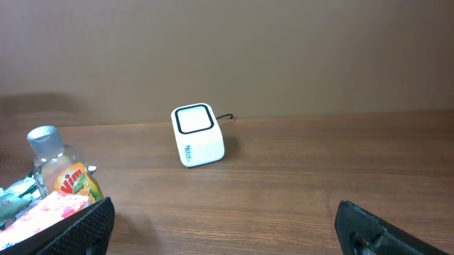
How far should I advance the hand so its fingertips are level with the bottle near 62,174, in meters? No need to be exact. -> About 0.16 meters
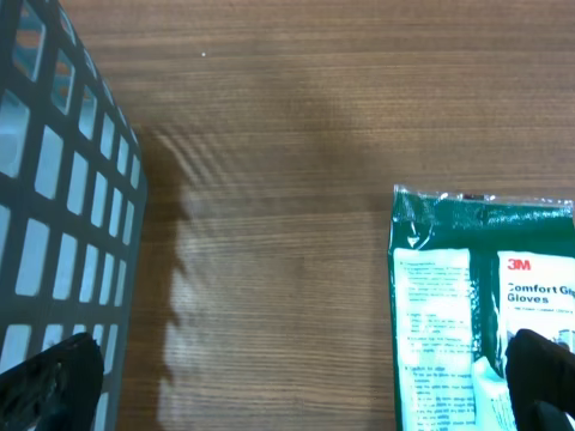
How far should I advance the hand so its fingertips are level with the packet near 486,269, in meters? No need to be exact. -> About 0.15 meters
